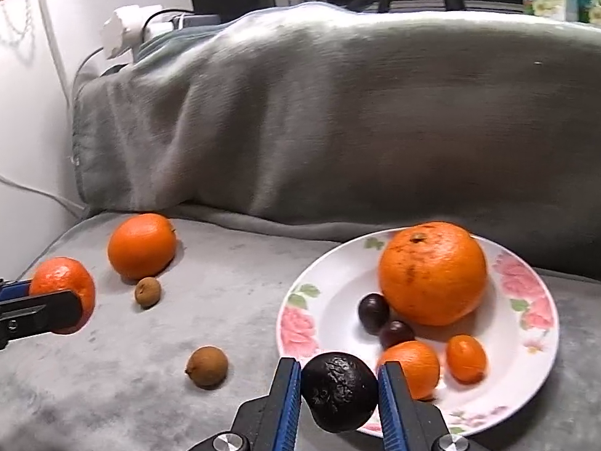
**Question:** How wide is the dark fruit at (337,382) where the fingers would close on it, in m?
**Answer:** approx. 0.022 metres

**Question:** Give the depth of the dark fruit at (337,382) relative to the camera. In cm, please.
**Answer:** approx. 11.3 centimetres

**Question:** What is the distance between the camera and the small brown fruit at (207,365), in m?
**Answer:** approx. 0.235 metres

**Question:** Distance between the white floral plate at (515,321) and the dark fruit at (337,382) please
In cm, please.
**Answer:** approx. 16.4 centimetres

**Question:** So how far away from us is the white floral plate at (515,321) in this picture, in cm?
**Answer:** approx. 22.8 centimetres

